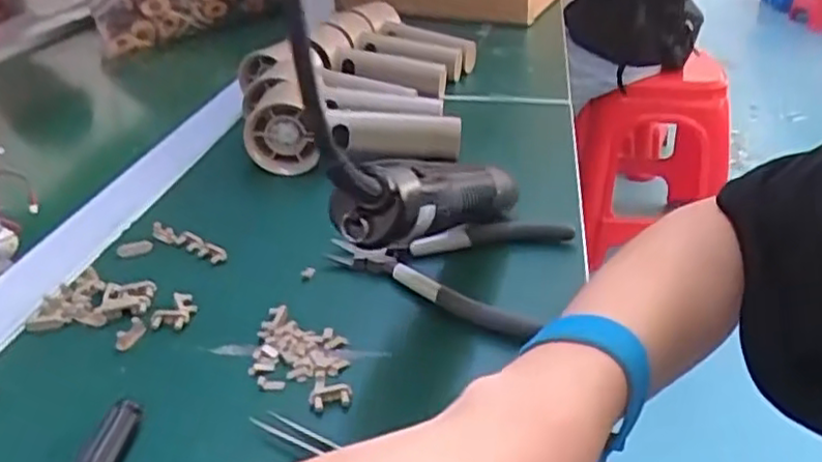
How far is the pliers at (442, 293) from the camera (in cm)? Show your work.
Edges: (330, 254), (539, 330)
True span across the line of sight ≈ 13.7 cm
Apparent span = √((539 − 330)² + (330 − 254)²) = 222 px
Focal length ≈ 710 px
Distance from the camera = focal length × true span / apparent span = 710 × 13.7 / 222 = 43.8 cm
